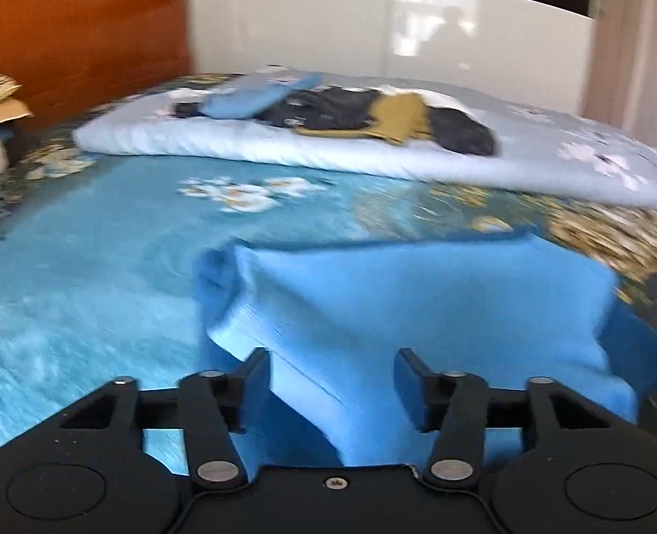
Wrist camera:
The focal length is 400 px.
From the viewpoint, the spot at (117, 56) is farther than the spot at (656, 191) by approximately 23 in.
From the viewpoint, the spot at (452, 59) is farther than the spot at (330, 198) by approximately 43 in.
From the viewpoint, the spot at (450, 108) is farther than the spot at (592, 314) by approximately 19 in.
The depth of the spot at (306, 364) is 9 in.
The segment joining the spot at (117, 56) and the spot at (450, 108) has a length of 48 in.
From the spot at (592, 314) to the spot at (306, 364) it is 10 in.
